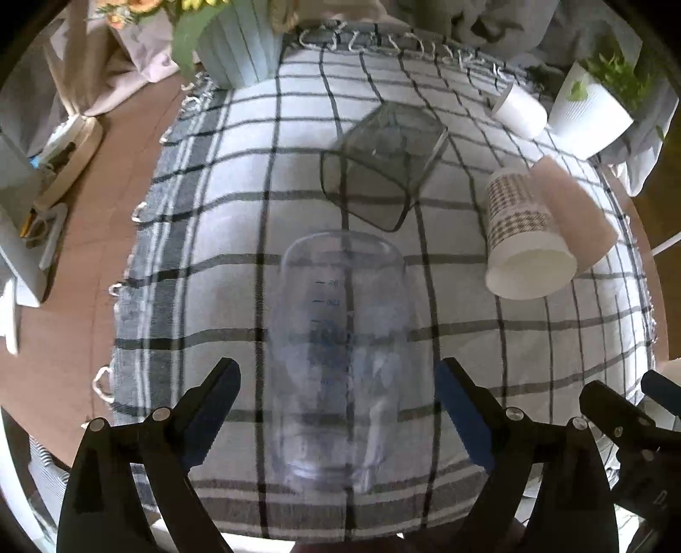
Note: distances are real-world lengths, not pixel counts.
The vector from pixel (221, 125) to pixel (463, 105) has a length of 30.6 cm.
The distance between the camera and pixel (221, 125) comes out to 22.2 cm.
Of the two, pixel (463, 105) and pixel (341, 219), the farther is pixel (463, 105).
The camera depth at pixel (380, 77) is 26.4 cm.
